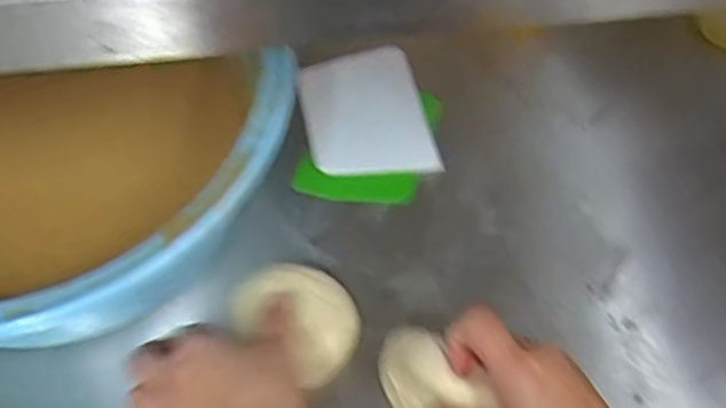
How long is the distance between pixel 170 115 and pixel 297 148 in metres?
0.103

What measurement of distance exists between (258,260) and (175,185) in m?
0.082

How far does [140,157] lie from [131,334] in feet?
0.427

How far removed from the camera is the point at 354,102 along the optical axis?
2.115 ft

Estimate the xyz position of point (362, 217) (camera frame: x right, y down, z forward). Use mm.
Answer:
(0, 10, 597)

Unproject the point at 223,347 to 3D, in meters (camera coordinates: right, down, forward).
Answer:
(-0.081, 0.084, 0.448)

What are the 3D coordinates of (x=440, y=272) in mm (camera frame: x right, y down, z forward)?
(57, 50, 567)

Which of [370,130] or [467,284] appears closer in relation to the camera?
[467,284]

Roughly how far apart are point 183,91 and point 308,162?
111 millimetres

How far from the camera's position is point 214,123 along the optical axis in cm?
58.6

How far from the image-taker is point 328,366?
0.505m

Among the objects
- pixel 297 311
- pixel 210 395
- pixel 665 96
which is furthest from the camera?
pixel 665 96

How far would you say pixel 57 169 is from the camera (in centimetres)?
56.2

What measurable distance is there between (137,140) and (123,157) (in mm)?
17

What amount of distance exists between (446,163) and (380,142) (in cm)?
5.6

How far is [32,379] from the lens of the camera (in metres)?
0.520

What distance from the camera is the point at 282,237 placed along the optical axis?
58.2cm

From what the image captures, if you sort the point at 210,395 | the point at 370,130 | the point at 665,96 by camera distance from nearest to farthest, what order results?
the point at 210,395 < the point at 370,130 < the point at 665,96

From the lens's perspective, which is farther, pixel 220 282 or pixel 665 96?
pixel 665 96

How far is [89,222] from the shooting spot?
0.548 metres

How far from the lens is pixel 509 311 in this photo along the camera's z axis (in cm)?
55.2

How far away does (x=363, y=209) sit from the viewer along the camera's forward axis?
60.2cm

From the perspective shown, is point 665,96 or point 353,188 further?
point 665,96
